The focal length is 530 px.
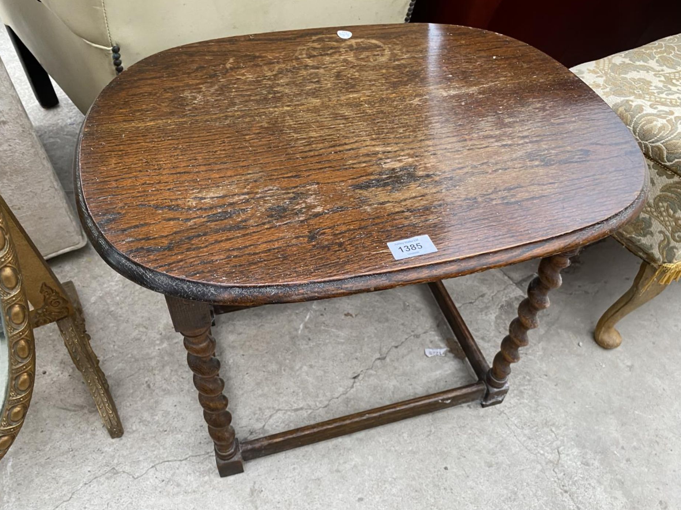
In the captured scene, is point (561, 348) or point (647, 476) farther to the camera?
point (561, 348)

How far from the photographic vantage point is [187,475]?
1.03 meters

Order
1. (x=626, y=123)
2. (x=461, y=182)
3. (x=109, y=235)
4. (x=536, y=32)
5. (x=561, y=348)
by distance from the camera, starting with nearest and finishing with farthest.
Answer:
1. (x=109, y=235)
2. (x=461, y=182)
3. (x=626, y=123)
4. (x=561, y=348)
5. (x=536, y=32)

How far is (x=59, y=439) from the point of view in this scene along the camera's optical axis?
1.07m

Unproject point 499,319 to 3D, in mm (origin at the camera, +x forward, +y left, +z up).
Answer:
(1343, -403, -165)

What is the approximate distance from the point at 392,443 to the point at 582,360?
20.6 inches

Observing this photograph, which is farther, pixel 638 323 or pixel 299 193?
pixel 638 323

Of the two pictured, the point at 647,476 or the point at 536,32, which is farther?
the point at 536,32

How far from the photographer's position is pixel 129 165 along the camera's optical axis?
2.34 ft

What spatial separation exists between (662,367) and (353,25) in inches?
43.6

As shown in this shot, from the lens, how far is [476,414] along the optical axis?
3.79 ft

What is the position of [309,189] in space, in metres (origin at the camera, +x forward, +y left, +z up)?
(0.71, 0.04, 0.09)

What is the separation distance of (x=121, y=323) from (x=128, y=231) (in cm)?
73

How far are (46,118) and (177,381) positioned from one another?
121cm

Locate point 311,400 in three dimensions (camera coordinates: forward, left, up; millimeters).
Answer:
(1156, 63, -321)

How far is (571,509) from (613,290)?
2.08 feet

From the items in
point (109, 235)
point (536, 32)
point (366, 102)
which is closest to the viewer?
point (109, 235)

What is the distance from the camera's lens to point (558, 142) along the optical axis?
81 centimetres

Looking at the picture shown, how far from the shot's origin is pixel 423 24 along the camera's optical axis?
109 cm

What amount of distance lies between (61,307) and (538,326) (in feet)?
3.41

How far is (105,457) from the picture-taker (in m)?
1.05

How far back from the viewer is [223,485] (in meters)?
1.02

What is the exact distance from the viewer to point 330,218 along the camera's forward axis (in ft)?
2.22
